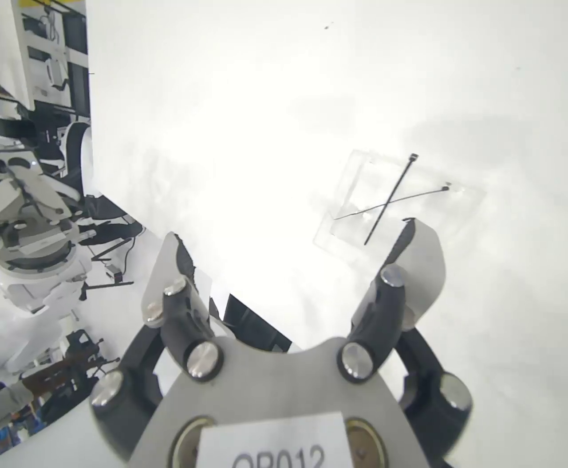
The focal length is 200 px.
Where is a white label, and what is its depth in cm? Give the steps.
Position in the image: (314, 441)
Endpoints: (200, 440), (347, 440)
Span in pixels = 347 - 200 = 147 px
Physical span ~ 3.2 cm
Distance from the camera = focal length * physical span / span in pixels = 200 * 3.2 / 147 = 4.4 cm
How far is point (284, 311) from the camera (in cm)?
28.0
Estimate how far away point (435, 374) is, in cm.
6.8
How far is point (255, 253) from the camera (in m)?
0.288
